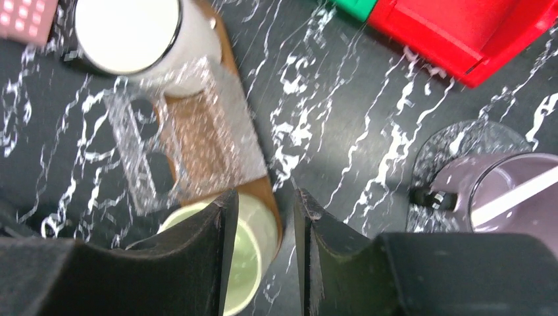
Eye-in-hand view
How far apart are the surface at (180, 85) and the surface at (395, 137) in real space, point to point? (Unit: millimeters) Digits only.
216
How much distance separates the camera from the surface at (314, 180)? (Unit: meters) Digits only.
0.314
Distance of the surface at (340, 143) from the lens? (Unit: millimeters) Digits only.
308
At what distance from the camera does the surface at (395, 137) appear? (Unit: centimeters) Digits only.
30.0
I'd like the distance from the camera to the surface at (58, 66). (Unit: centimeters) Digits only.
35.6
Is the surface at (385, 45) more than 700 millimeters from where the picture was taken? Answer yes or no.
no
